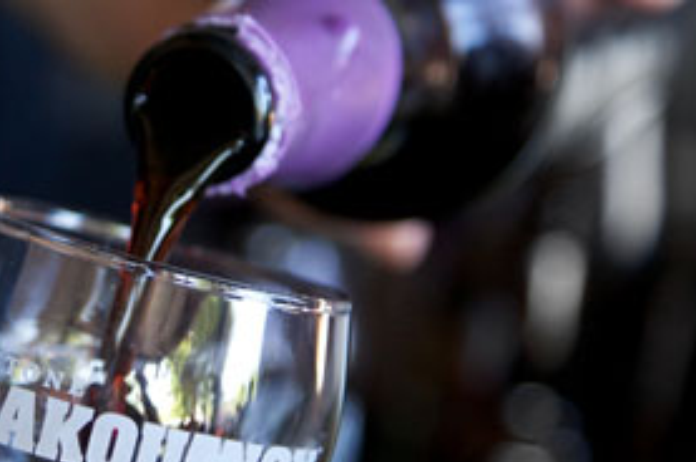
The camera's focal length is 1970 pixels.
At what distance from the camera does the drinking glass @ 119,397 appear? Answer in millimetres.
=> I'd say 277 millimetres.
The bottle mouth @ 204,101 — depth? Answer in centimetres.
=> It's about 31.1 centimetres away.
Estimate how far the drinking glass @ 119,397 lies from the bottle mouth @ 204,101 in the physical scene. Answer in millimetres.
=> Around 58 millimetres, point to point.
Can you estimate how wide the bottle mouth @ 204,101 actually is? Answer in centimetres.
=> I'd estimate 2.6 centimetres.
